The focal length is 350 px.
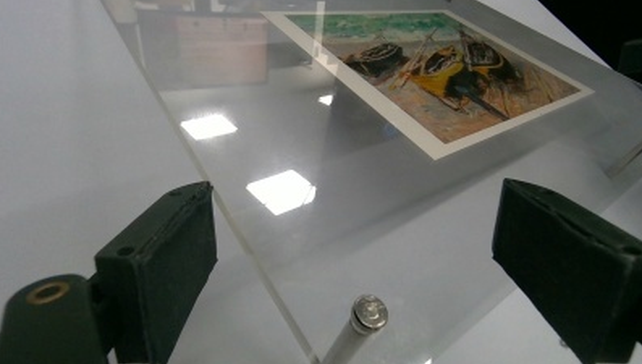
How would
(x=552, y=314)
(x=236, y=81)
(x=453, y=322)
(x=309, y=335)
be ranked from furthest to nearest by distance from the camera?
(x=236, y=81)
(x=453, y=322)
(x=309, y=335)
(x=552, y=314)

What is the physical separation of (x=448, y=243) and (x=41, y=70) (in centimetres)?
21.1

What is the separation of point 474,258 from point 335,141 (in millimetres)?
94

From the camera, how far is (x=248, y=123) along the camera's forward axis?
176 mm

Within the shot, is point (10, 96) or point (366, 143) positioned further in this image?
point (366, 143)

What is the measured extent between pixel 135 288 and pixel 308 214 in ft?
0.34

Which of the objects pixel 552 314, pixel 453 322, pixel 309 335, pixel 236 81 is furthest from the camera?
pixel 236 81

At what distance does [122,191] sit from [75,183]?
0.055 feet

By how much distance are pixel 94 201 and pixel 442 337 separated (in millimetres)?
152

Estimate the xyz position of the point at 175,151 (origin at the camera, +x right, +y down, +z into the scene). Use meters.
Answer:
(-0.066, -0.014, 0.156)

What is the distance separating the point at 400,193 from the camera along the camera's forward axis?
0.19 m

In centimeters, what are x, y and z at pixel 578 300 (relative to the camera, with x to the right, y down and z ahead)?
(5.1, 2.3, 7.0)

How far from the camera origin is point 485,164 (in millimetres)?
229

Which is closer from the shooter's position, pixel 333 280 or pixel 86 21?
pixel 333 280

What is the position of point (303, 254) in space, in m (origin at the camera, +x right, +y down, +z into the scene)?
(-0.007, 0.030, 0.144)

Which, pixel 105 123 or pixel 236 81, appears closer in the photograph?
pixel 105 123

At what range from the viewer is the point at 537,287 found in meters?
0.08

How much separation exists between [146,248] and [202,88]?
5.29 inches

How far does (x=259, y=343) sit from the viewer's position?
0.12 meters

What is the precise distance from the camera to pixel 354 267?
0.15 m

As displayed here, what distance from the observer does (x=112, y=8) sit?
19.0 centimetres

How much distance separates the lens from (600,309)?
0.07 meters

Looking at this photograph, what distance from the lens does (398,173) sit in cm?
19.5
